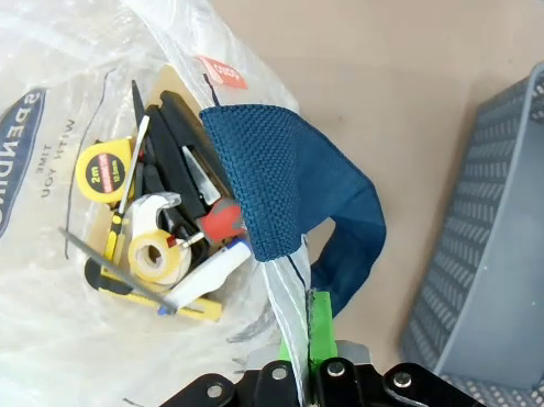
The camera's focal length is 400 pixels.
**From the camera, how far is the spot at pixel column 448, row 148? [inches] Digits only.**
14.8

**Along the viewing direction, how far away is the spot at pixel column 475, row 102? [inches] Digits only.**
14.7

**How far back from the lens is the spot at pixel column 429, row 207? [inches] Digits only.**
14.9

